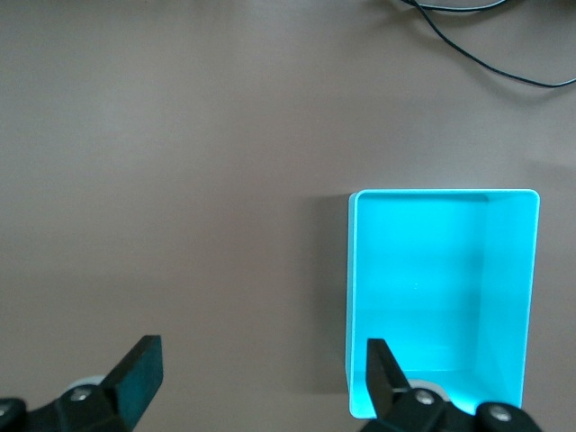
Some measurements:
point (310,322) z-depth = 0.570 metres
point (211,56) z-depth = 0.518 metres
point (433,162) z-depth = 0.539 metres
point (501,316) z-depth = 0.535 metres
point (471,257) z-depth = 0.556 metres
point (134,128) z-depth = 0.531 metres
